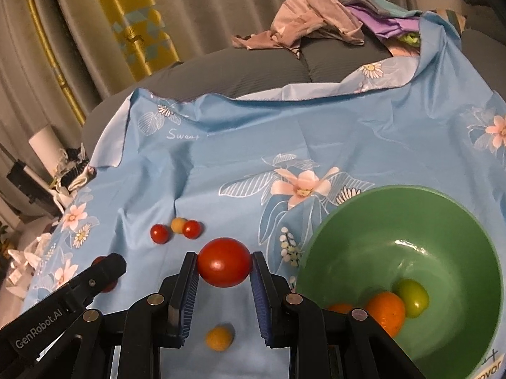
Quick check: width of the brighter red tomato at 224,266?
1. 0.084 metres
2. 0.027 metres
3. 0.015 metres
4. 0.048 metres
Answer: 2. 0.027 metres
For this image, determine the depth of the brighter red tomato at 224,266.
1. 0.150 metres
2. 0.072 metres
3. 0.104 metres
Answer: 3. 0.104 metres
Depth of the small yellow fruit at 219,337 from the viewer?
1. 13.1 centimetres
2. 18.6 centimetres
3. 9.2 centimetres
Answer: 2. 18.6 centimetres
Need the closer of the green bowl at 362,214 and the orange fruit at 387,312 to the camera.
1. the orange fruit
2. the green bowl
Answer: 1. the orange fruit
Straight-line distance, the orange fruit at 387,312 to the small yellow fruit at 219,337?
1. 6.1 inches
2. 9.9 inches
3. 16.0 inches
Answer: 1. 6.1 inches
